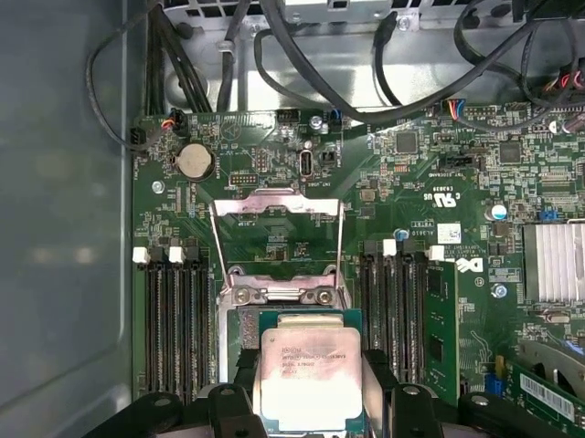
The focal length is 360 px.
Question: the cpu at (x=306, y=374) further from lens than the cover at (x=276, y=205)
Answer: no

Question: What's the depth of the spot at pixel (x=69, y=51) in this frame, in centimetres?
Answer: It's roughly 16.6 centimetres from the lens.

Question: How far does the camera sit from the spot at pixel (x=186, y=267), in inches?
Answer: Approximately 8.1 inches.

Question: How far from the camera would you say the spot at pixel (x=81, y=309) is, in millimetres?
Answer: Close to 172 millimetres.

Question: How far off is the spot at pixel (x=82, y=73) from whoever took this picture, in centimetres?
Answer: Around 17.6 centimetres.

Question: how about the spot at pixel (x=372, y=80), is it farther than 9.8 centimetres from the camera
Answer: yes

